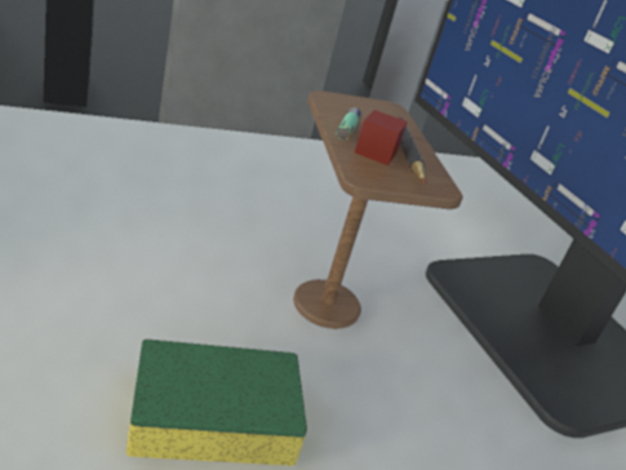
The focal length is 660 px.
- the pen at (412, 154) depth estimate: 18.4 in
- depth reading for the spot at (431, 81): 30.1 in
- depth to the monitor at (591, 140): 22.5 in
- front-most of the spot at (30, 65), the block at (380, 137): the block at (380, 137)
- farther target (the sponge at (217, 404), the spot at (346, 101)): the spot at (346, 101)
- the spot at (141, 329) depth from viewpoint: 20.2 in
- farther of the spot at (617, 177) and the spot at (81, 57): the spot at (81, 57)
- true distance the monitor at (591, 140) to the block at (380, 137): 8.9 in
